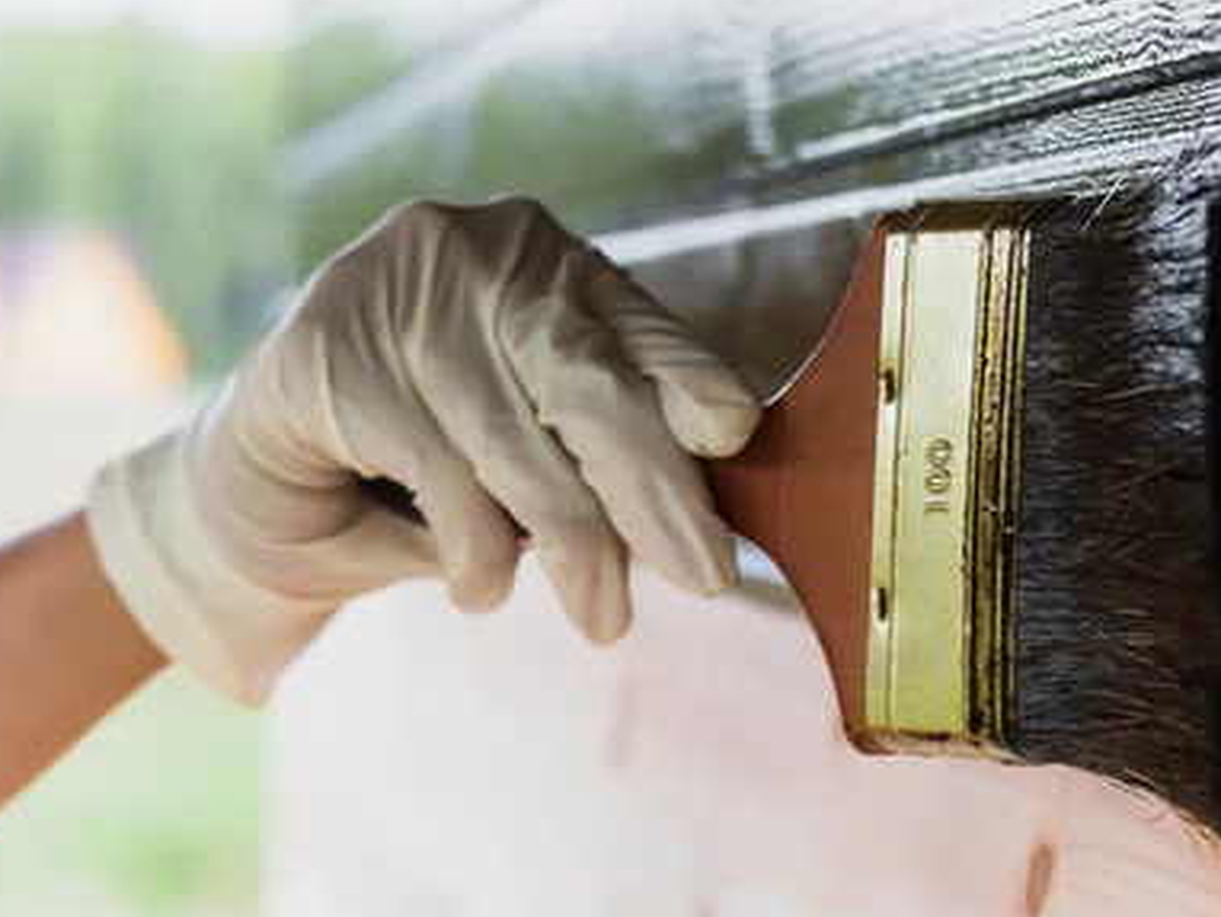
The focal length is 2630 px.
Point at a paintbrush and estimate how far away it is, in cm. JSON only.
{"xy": [1021, 493], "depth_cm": 46.9}
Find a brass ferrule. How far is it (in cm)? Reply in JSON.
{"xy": [947, 477], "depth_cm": 47.5}
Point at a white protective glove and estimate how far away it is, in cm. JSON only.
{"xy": [439, 420], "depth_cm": 55.7}
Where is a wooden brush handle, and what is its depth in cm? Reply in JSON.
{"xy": [810, 484], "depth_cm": 50.7}
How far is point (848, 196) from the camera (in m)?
0.59
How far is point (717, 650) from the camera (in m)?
0.67
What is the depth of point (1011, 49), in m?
0.53
